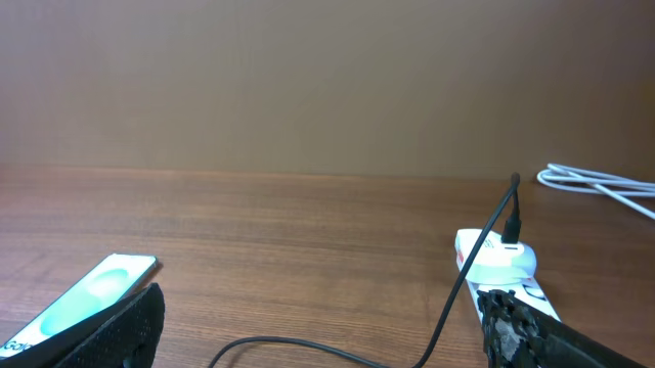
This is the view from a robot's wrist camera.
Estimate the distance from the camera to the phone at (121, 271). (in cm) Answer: 38.7
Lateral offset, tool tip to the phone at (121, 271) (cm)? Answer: 24.0 to the left
